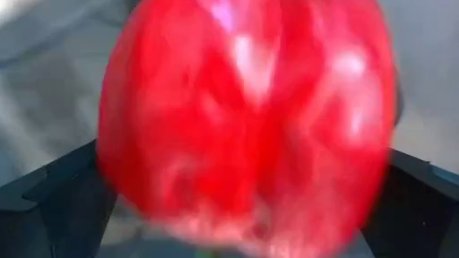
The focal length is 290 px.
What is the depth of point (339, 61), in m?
0.06
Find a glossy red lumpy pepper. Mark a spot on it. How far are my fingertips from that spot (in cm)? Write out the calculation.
Where the fingertips would meet: pixel (234, 145), depth: about 10.9 cm
Glossy red lumpy pepper: pixel (248, 100), depth: about 6.6 cm
Ahead = object depth - fingertip depth = 6.6 - 10.9 = -4.3 cm
Right of the fingertips: about -0.1 cm
Down from the fingertips: about -1.8 cm
Straight-line distance = sqrt(ahead^2 + right^2 + down^2) = sqrt((-4.3)^2 + (-0.1)^2 + (-1.8)^2) = 4.7 cm
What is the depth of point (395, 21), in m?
0.13
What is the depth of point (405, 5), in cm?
12.3
